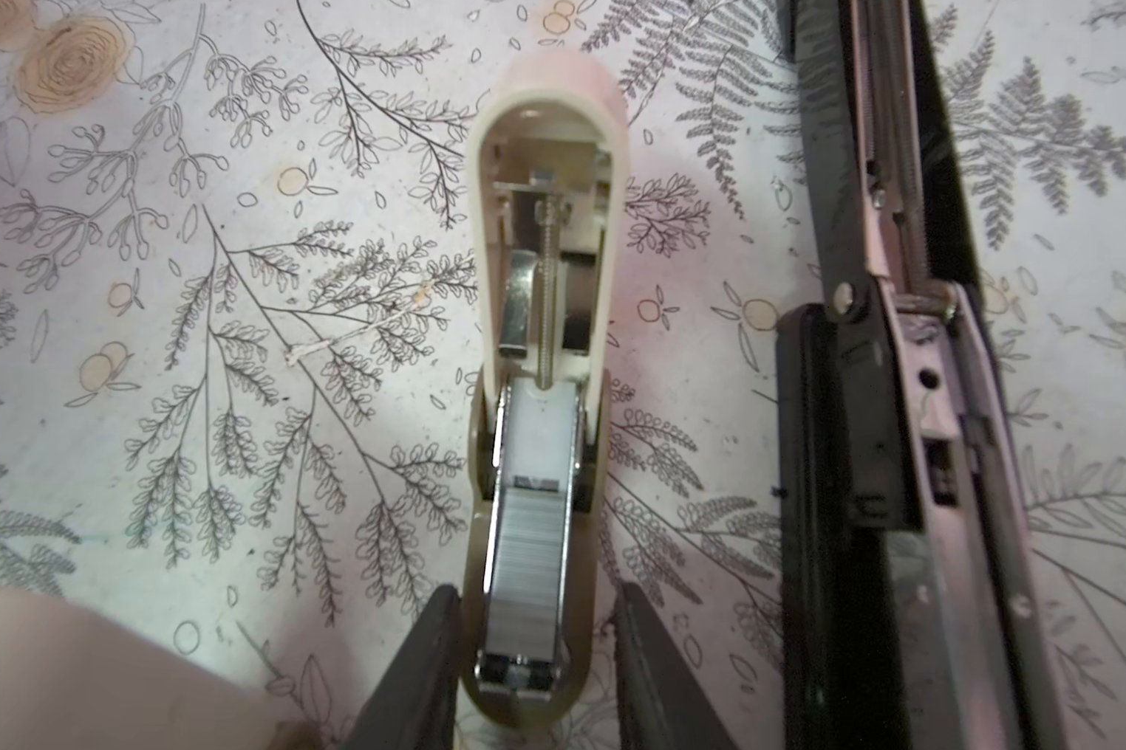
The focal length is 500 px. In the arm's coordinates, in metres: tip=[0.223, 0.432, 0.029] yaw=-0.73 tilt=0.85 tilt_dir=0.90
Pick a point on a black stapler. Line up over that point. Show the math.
Black stapler: at (912, 438)
Spot straight below the gripper: (531, 614)
Gap right in the image ≈ 0.066 m
Gap up in the image ≈ 0.027 m
Image right, in the arm's axes = (cos(yaw), sin(yaw)) = (cos(-0.73), sin(-0.73)) = (0.745, -0.667)
Image up, in the arm's axes = (-sin(yaw), cos(yaw)) = (0.667, 0.745)
Move = gap right * image right + gap up * image up = 0.066 * (0.745, -0.667) + 0.027 * (0.667, 0.745) = (0.067, -0.024) m
Target = tip + move = (0.223, 0.432) + (0.067, -0.024) = (0.290, 0.408) m
Distance to move = sqrt(0.067^2 + (-0.024)^2) = 0.071 m
Lined up before the move (within 0.02 m)? 0.071 >= 0.02, so no
